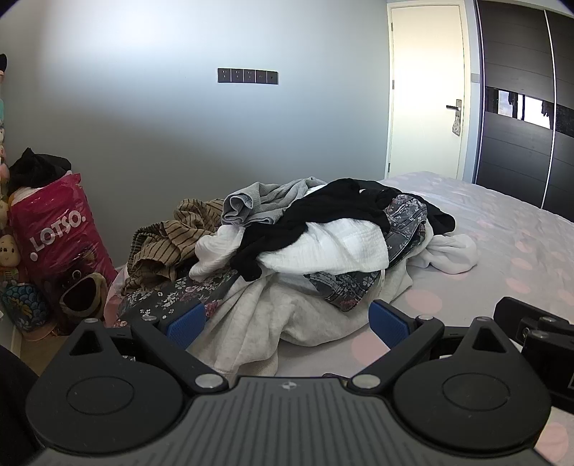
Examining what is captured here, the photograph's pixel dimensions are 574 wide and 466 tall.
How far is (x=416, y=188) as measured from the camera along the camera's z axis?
1.145 m

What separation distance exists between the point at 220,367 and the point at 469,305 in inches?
17.38

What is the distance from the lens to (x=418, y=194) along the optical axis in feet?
3.438

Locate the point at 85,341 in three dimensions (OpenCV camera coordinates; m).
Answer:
(-0.073, 0.036, 0.072)

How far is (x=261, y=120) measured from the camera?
1.521 meters

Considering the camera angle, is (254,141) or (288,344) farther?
(254,141)

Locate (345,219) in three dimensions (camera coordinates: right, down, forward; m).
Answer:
(0.083, -0.032, 0.382)

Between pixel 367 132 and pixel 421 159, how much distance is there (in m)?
0.599

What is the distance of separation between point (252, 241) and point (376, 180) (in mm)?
2440

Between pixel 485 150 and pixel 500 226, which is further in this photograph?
pixel 485 150

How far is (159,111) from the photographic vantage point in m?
1.129

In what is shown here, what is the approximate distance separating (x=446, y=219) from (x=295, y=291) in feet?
1.750

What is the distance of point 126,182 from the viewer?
3.794 ft

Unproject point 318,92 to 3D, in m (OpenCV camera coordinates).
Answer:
(0.216, -1.056, 1.701)

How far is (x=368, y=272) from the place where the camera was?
1.183 ft

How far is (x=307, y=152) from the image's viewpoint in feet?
6.043

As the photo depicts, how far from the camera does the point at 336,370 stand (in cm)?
32.5

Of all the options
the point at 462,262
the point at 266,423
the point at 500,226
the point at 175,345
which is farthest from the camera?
the point at 500,226

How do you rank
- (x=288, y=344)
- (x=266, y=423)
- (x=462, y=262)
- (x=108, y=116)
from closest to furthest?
(x=266, y=423), (x=288, y=344), (x=462, y=262), (x=108, y=116)

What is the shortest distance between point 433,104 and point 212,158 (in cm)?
200.4

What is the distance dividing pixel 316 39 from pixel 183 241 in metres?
1.825

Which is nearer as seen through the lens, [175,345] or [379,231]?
[175,345]

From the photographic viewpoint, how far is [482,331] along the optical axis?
0.076m
